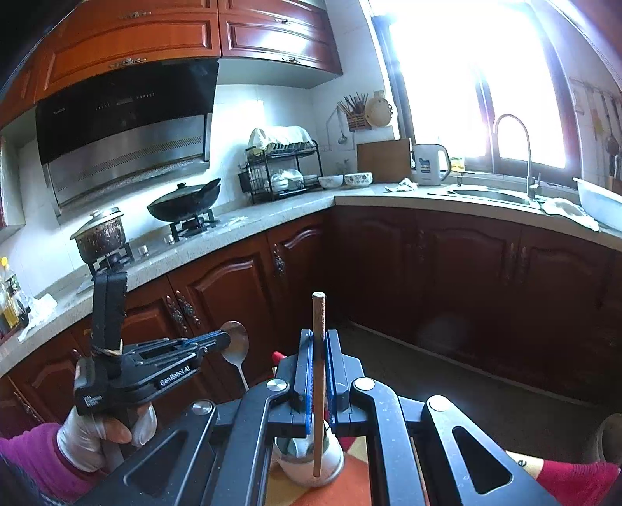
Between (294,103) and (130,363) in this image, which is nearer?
(130,363)

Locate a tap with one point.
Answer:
(529, 163)

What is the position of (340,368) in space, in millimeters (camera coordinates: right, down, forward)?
(11, 36, 89)

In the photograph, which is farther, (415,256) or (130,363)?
(415,256)

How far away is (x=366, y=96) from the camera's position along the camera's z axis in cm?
118.1

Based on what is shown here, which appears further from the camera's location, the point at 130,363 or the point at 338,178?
the point at 338,178

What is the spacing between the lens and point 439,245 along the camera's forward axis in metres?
0.809

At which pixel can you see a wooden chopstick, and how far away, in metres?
(319,374), 0.110 metres

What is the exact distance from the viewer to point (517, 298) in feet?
2.071

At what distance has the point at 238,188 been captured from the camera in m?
1.299

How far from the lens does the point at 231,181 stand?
1257 mm

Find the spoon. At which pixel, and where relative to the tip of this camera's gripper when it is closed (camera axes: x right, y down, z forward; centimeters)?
(235, 345), offset (-9.1, 4.3, 13.2)

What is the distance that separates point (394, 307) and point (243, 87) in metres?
1.581

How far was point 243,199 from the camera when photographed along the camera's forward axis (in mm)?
1341

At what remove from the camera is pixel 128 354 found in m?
0.166

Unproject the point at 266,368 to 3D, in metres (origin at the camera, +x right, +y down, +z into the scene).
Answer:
(-0.212, 0.420, 1.029)

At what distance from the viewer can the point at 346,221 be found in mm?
1087

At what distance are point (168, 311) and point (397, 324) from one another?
1.009 m

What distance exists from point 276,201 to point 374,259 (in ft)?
2.028

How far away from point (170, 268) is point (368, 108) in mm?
1407

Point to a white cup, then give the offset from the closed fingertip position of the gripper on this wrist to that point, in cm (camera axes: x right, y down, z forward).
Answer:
(308,463), offset (-0.7, 21.0, 11.7)
